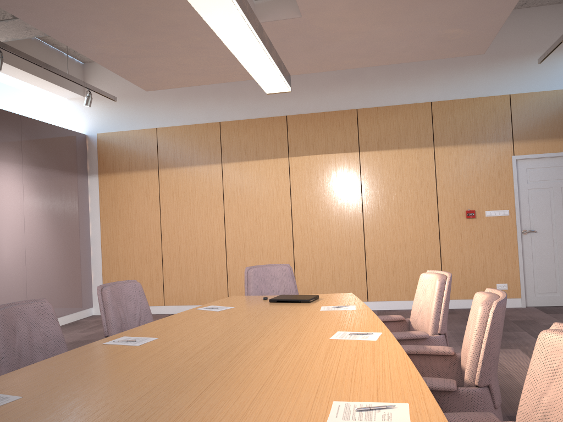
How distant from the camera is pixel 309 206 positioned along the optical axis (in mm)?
7496

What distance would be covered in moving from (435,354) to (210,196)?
5.66m

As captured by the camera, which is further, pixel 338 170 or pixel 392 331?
pixel 338 170

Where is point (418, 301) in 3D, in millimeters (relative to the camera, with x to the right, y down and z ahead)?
(960, 639, 3426)

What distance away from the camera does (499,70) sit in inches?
277

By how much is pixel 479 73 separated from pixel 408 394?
21.5ft

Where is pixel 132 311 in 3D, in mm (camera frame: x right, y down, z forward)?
(-1143, 771, 3746)

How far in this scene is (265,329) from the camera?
8.86ft

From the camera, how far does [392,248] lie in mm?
7247

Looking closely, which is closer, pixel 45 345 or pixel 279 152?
pixel 45 345

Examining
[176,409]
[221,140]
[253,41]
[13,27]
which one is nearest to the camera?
[176,409]

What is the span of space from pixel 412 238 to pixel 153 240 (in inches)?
161

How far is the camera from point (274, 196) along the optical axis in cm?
760

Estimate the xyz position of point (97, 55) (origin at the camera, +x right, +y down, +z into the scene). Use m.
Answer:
(-1.82, -1.54, 4.80)

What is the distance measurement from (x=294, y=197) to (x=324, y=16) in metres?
3.66

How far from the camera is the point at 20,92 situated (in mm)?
7221

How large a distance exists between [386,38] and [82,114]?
222 inches

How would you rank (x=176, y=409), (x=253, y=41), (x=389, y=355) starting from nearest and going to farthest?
(x=176, y=409), (x=389, y=355), (x=253, y=41)

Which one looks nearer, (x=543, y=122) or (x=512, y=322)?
(x=512, y=322)

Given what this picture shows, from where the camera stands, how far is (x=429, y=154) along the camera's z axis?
23.5ft

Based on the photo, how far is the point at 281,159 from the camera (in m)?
7.59

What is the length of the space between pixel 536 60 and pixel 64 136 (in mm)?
7133

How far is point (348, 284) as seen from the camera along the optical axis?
7.36 m
